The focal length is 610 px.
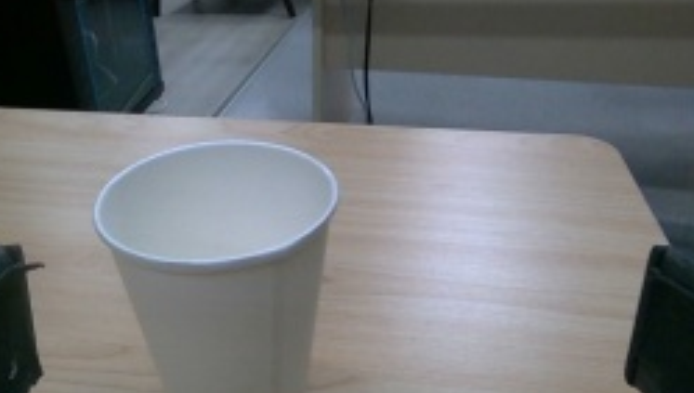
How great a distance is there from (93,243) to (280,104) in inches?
76.44

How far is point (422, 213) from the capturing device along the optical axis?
0.350 m

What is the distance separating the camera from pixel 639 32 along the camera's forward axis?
1426 millimetres

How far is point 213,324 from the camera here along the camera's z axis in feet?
0.560

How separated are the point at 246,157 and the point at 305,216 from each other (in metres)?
0.031

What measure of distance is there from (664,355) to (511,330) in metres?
0.190

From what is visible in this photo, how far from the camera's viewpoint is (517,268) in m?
0.306

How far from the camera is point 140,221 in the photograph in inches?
7.89

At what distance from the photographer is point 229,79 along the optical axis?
2442 millimetres

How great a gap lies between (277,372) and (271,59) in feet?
8.383

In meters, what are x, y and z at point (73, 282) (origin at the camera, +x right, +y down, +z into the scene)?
(-0.136, 0.043, 0.286)

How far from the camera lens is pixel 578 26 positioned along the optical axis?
1.433m

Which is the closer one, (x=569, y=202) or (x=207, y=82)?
(x=569, y=202)

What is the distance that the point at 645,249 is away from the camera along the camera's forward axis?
325 millimetres

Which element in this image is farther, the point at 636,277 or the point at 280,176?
the point at 636,277

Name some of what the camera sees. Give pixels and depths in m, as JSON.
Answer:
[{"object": "cup", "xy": [224, 288], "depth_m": 0.163}]

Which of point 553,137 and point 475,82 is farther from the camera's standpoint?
point 475,82

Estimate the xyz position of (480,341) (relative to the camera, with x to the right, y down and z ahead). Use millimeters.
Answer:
(56, 62, 262)
